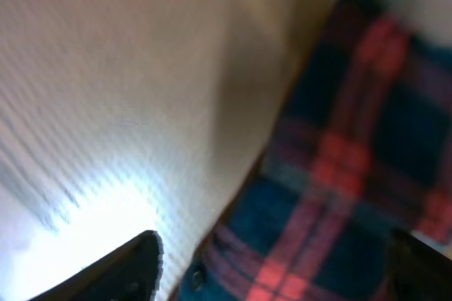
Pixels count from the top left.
fingertip-to-plaid cloth near [390, 134] lateral offset	8.1 cm to the right.
TCP advance needed to reach the plaid cloth near [390, 134]	9.7 cm.
